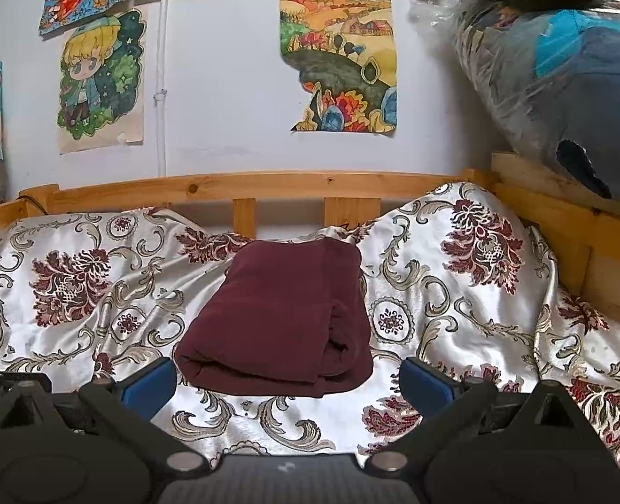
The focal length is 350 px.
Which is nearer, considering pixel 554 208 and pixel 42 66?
pixel 554 208

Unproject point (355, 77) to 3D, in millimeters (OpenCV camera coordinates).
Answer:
(106, -391, 709)

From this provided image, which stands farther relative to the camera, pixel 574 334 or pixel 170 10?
pixel 170 10

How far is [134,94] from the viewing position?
0.686m

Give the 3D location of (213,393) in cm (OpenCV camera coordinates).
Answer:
(-10.8, 15.9, 35.9)

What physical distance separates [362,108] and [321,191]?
0.725 ft

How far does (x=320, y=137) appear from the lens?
0.744 m

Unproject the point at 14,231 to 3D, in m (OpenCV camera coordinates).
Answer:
(-0.560, -0.052, 0.488)

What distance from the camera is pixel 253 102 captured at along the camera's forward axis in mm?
717

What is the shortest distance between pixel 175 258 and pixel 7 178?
0.659 meters

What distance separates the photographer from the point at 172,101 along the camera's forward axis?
0.703 meters

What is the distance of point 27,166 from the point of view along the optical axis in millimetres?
702

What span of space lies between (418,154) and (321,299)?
0.499 m

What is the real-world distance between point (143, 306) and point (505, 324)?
51.8 cm

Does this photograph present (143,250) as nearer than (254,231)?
Yes

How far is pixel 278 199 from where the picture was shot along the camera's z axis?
2.397 feet

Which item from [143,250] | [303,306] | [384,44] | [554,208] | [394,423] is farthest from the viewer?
[384,44]

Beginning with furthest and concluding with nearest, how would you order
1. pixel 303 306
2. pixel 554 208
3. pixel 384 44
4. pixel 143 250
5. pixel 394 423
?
pixel 384 44, pixel 143 250, pixel 554 208, pixel 303 306, pixel 394 423

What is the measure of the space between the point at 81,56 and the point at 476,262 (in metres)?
0.989

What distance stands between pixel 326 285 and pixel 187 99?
556mm

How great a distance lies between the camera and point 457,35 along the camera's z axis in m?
0.585

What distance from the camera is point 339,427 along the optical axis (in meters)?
0.306

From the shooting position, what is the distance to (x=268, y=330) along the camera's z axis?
38.4 cm
